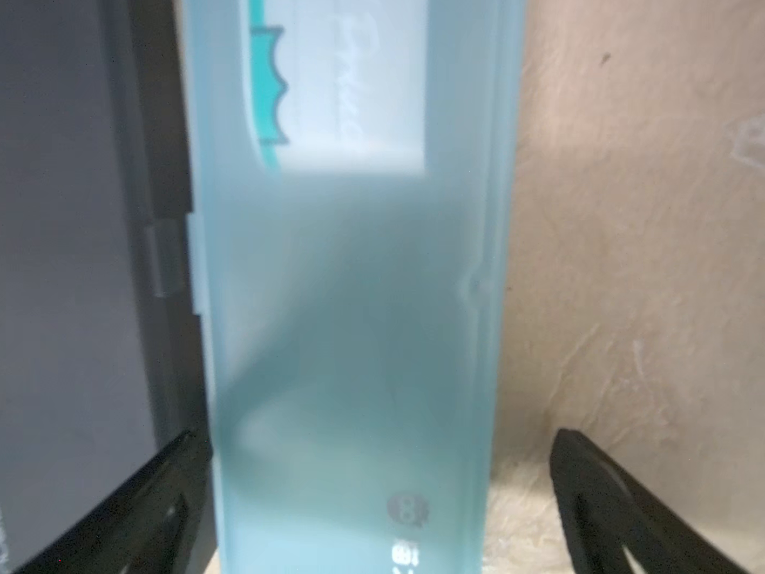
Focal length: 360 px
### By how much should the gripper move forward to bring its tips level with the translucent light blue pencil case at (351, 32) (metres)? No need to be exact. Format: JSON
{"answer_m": 0.03}

